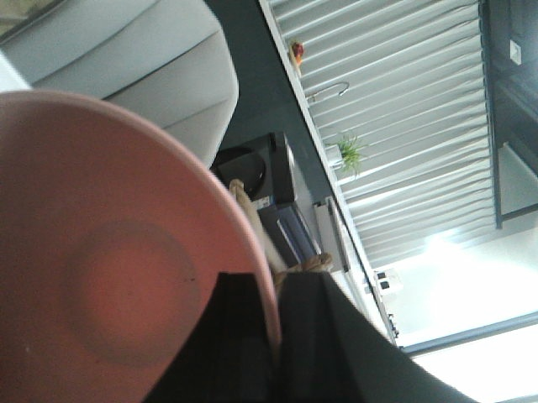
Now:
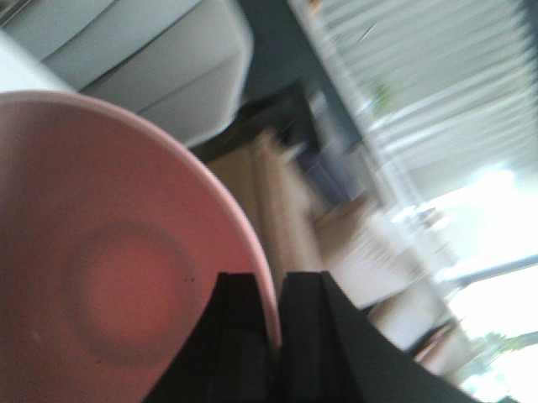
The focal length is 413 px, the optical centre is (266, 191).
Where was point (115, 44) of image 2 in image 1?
[110, 75]
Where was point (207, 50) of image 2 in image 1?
[199, 92]
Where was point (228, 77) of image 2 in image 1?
[217, 119]
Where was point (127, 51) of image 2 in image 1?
[120, 83]
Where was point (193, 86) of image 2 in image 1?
[182, 123]
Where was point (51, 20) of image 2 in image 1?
[51, 44]
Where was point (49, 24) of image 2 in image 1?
[48, 47]
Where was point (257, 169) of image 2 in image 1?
hidden
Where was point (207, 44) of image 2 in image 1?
[200, 86]
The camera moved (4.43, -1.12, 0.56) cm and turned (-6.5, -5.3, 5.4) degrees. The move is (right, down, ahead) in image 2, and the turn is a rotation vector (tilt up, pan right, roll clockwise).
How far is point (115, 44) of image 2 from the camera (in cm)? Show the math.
Match in image 1: (110, 75)
Lens distortion: small
Without the rotation = (110, 75) rotated by (6.5, 5.3, -5.4) degrees = (135, 41)
Shift in x = 135 − 115 = 20 px
Pixels from centre = 135 − 266 = -131 px
Depth = (focal length × move right − pixels from centre × move ahead) / shift = (413 × 4.43 − (-131) × 0.56) / 20 = (1829.59 − (-73.36)) / 20 = 1902.95 / 20 = 95.1 cm
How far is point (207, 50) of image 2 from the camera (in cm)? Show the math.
Match in image 1: (199, 92)
Lens distortion: small
Without the rotation = (199, 92) rotated by (6.5, 5.3, -5.4) degrees = (225, 48)
Shift in x = 225 − 207 = 18 px
Pixels from centre = 225 − 266 = -41 px
Depth = (focal length × move right − pixels from centre × move ahead) / shift = (413 × 4.43 − (-41) × 0.56) / 18 = (1829.59 − (-22.96)) / 18 = 1852.55 / 18 = 102.9 cm
